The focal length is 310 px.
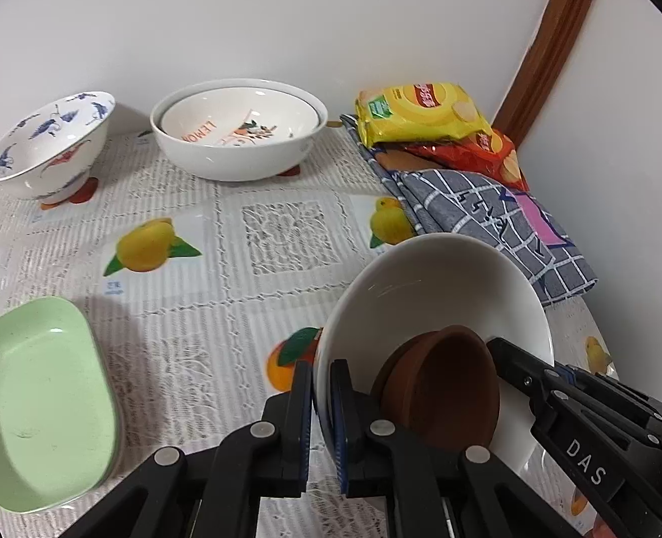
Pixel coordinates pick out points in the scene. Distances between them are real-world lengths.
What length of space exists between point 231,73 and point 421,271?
0.375 meters

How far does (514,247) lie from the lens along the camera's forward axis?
0.319 metres

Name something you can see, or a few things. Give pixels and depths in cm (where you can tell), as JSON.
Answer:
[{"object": "blue-patterned footed bowl", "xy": [46, 142]}, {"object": "folded checked cloth", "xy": [489, 223]}, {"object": "large white bowl", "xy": [424, 283], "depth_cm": 14.5}, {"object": "pale green oblong dish", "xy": [37, 403]}]

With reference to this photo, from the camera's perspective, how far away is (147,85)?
301 mm

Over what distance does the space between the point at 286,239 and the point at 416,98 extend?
0.906 feet

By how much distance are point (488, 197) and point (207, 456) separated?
14.79 inches

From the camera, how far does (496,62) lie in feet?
1.393

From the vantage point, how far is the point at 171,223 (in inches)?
9.85

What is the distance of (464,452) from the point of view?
6.4cm

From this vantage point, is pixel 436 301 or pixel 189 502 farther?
pixel 436 301

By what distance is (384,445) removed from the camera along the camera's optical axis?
2.67 inches

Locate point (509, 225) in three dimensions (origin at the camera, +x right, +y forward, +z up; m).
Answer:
(0.222, 0.338, 0.058)

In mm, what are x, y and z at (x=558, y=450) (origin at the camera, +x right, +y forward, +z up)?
(84, 74, -63)

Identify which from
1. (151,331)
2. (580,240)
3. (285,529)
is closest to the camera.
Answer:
(285,529)

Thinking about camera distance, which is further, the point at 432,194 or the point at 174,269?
the point at 432,194

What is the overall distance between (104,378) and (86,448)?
0.186 feet

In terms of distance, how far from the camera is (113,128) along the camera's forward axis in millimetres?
320

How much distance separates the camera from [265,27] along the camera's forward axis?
30.4 cm
